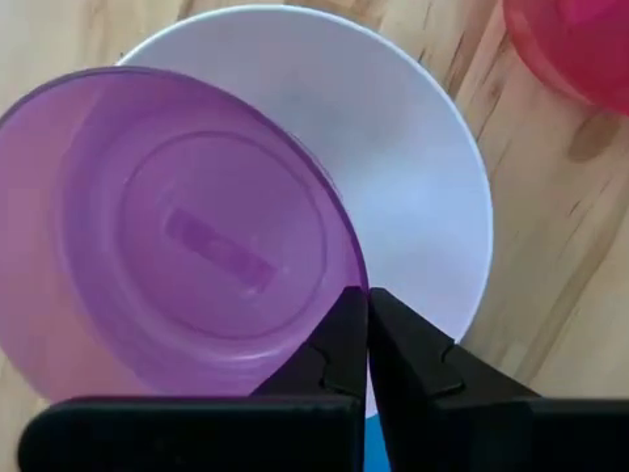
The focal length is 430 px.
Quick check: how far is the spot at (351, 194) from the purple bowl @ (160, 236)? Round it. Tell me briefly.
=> Looks like 9 centimetres.
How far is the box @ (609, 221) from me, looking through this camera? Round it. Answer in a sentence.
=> I don't see any box in this image.
